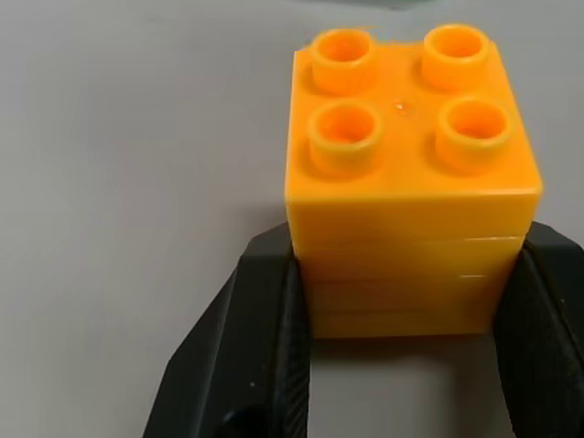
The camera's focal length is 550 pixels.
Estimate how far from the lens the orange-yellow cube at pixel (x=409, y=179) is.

The orange-yellow cube at pixel (x=409, y=179) sits 7.3 centimeters from the camera.

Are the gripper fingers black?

Yes, the gripper fingers are black.

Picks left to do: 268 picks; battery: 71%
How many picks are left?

268 picks

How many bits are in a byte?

Eight bits

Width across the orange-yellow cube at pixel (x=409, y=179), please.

The width of the orange-yellow cube at pixel (x=409, y=179) is 3.4 centimeters.

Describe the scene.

An orange-yellow toy building block with round studs on top sits between two black gripper fingers. Behind it is a plain, blurry grey surface. A small part of something darker shows at the top edge.

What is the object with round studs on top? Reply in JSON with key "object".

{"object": "toy building block"}

